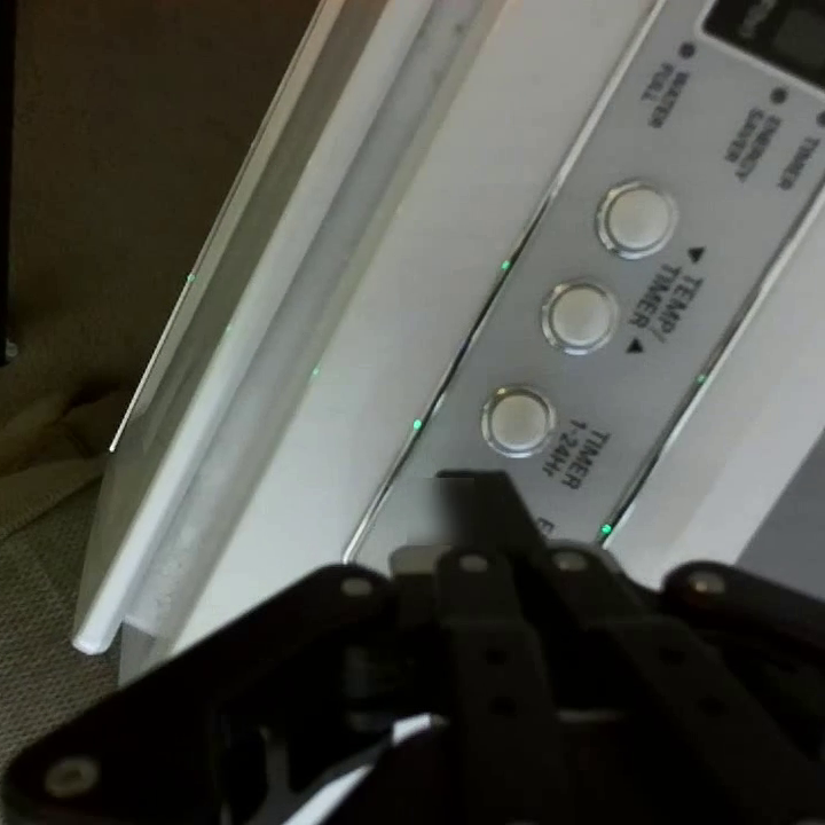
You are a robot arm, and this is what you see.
Q1. Before I do anything, I need to know how wide the lowest visible button seen at (x=518, y=422) is. [cm]
A1. 1.5

Q2. Now find how far the dark display seen at (x=808, y=36) is from the lowest visible button seen at (x=518, y=422). [cm]
A2. 9.3

Q3. Quick one: depth of the lowest visible button seen at (x=518, y=422)? [cm]
A3. 18.2

